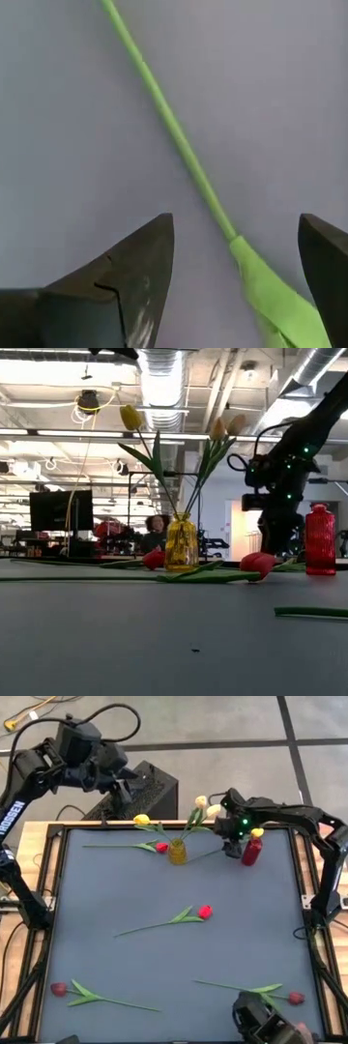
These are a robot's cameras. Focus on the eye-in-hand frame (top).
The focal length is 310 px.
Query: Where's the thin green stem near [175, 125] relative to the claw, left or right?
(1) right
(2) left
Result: (2)
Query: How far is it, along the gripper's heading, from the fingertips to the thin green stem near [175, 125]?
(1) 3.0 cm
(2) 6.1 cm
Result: (1)
